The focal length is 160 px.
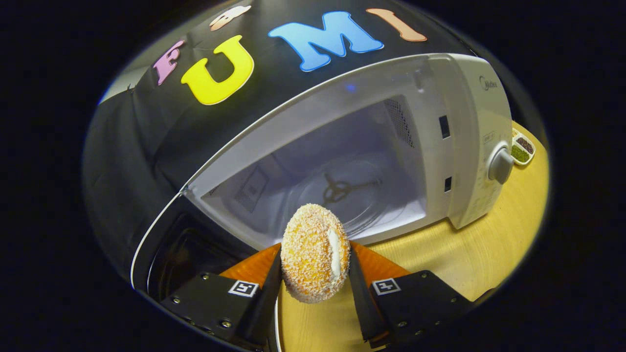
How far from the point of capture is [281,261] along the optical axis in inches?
4.28

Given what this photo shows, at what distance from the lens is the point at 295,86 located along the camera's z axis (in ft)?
1.45

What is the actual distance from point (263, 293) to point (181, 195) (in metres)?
0.19

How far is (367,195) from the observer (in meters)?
0.27

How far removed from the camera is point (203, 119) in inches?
19.20

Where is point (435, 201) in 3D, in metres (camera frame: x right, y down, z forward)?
(0.148, 0.030, 0.146)

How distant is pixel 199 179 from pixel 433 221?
0.33 m

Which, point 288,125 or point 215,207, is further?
point 215,207

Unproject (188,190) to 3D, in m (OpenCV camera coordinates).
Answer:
(-0.178, 0.018, 0.167)

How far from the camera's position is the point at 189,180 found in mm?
160

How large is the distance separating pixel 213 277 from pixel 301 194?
0.30 metres

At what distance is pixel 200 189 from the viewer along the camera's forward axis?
0.17 meters

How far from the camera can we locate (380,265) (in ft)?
0.29

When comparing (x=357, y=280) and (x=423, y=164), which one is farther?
(x=423, y=164)

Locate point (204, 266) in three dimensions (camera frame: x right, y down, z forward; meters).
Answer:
(-0.144, 0.130, 0.133)

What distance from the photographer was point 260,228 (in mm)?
252

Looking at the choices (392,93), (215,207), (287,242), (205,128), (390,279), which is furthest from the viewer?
(205,128)

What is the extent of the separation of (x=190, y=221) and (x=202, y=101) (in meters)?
0.58

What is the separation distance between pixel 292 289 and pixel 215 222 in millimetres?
166

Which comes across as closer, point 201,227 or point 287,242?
point 287,242

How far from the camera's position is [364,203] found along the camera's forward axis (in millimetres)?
265

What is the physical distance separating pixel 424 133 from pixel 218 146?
68.7 centimetres

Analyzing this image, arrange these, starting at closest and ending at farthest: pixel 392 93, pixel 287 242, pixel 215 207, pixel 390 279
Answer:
pixel 390 279 < pixel 392 93 < pixel 287 242 < pixel 215 207
